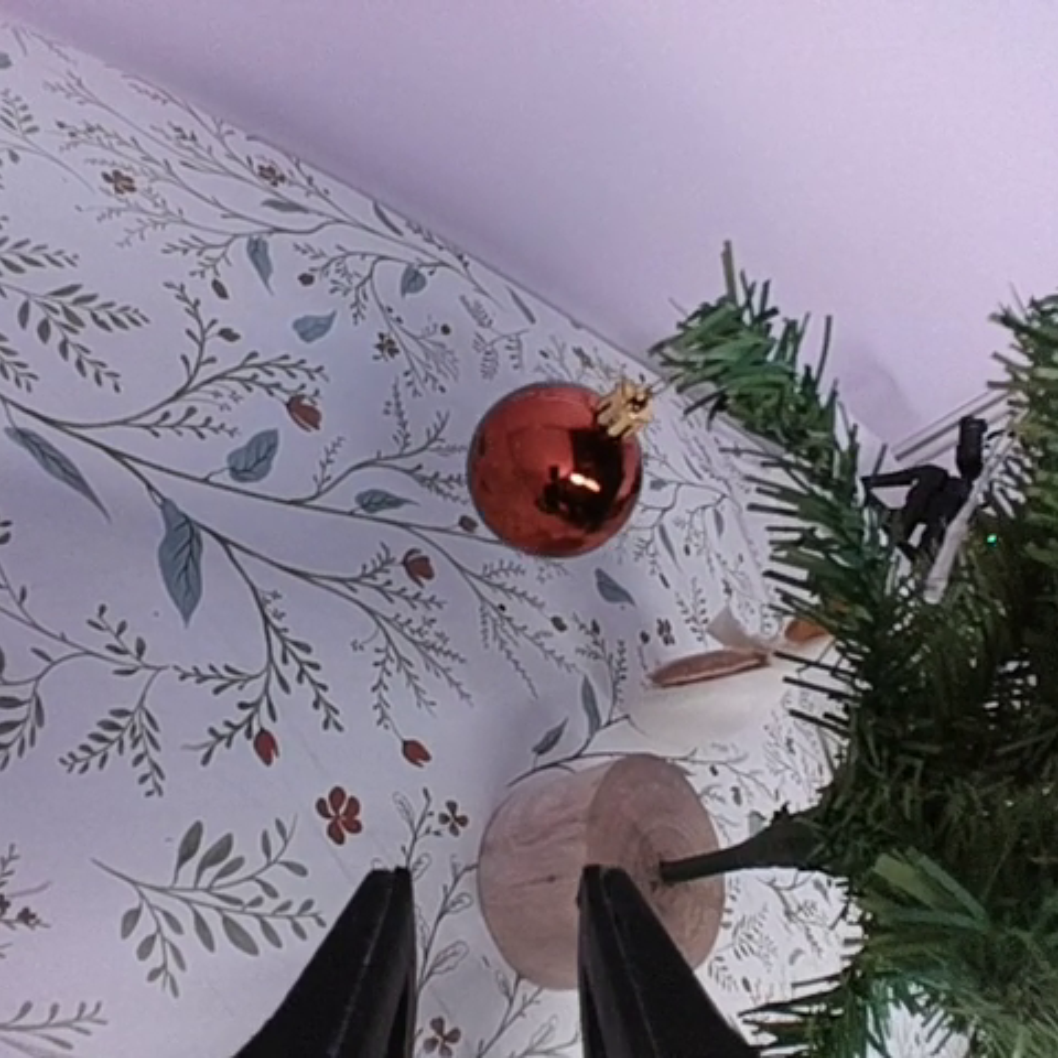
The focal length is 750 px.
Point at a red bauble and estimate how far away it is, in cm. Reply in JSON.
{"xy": [554, 483], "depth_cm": 17.5}
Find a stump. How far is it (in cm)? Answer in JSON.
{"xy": [627, 814], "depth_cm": 23.1}
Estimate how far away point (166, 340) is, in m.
0.25
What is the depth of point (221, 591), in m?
0.22
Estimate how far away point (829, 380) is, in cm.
67.5
